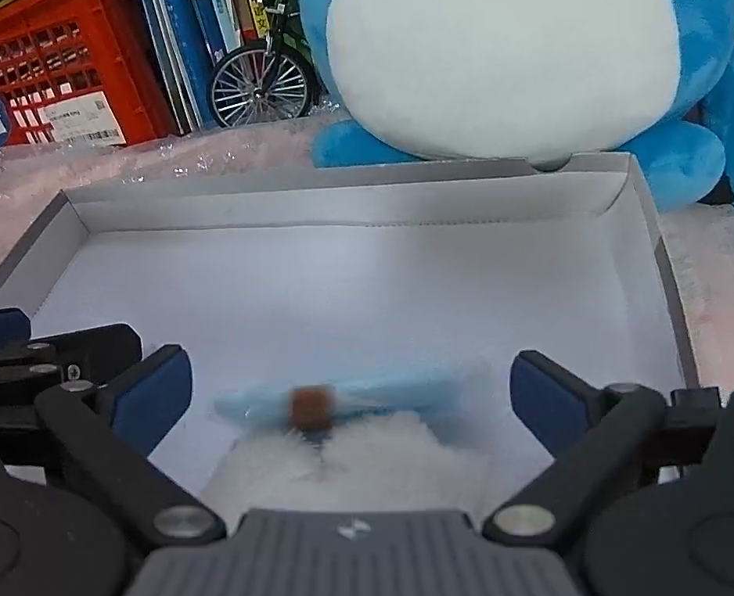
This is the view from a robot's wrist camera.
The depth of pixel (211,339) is 9.6 inches.
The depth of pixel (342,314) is 9.4 inches.
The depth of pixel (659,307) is 7.2 inches.
